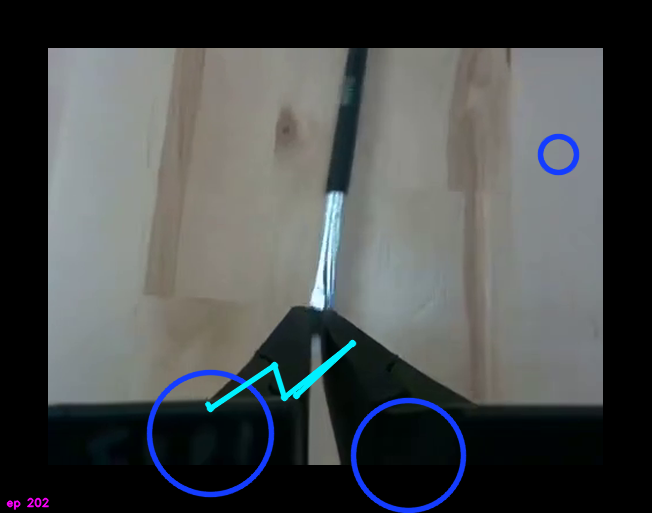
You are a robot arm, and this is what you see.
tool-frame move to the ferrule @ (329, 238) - 1 cm to the right / 2 cm up / 3 cm forward
